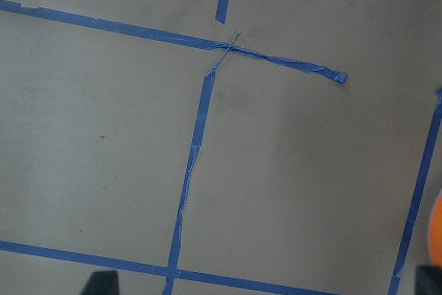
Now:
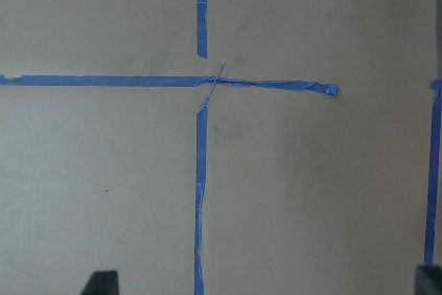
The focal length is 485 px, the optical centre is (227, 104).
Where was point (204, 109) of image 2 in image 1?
[212, 73]
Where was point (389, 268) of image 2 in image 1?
[362, 259]
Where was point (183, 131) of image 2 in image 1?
[188, 91]
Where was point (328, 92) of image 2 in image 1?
[336, 79]
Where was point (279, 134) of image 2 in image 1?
[281, 111]
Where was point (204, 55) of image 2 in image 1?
[222, 21]
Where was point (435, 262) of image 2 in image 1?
[407, 261]
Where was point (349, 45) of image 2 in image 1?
[365, 37]
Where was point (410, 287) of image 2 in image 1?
[378, 281]
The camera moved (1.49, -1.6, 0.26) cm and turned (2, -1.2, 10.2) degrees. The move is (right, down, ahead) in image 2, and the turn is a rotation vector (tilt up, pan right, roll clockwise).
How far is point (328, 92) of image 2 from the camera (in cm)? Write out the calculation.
Match in image 1: (336, 79)
Lens distortion: small
With the camera's turn undone = (336, 79) rotated by (-2, 1.2, -10.2) degrees = (342, 76)
Parallax in y = 76 - 92 = -16 px
Pixels from centre = 76 - 104 = -28 px
Depth = (focal length * move down - pixels from centre * move ahead) / parallax = (485 * (-1.6) - (-28) * 0.26) / (-16) = (-776 - (-7.28)) / (-16) = -768.72 / (-16) = 48.0 cm
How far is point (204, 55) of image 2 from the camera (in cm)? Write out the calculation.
Match in image 1: (222, 21)
Lens distortion: small
With the camera's turn undone = (222, 21) rotated by (-2, 1.2, -10.2) degrees = (219, 40)
Parallax in x = 219 - 204 = 15 px
Pixels from centre = 219 - 227 = -8 px
Depth = (focal length * move right - pixels from centre * move ahead) / parallax = (485 * 1.49 - (-8) * 0.26) / 15 = (722.65 - (-2.08)) / 15 = 724.73 / 15 = 48.3 cm
